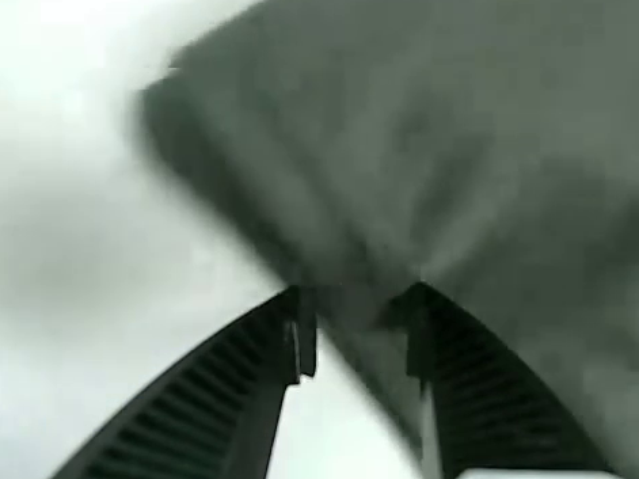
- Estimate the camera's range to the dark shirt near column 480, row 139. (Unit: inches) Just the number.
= 4.6
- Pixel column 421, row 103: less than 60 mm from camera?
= No.
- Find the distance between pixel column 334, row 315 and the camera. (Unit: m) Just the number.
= 0.134
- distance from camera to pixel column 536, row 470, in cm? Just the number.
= 8.0
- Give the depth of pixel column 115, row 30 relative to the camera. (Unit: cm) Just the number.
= 10.4
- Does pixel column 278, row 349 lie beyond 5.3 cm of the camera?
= Yes.
